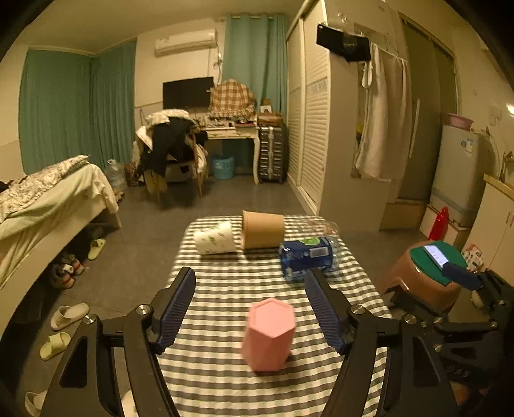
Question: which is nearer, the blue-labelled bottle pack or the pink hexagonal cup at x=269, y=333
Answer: The pink hexagonal cup

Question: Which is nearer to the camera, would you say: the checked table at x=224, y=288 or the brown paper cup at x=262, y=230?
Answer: The checked table

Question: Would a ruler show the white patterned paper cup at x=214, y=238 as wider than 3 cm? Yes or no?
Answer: Yes

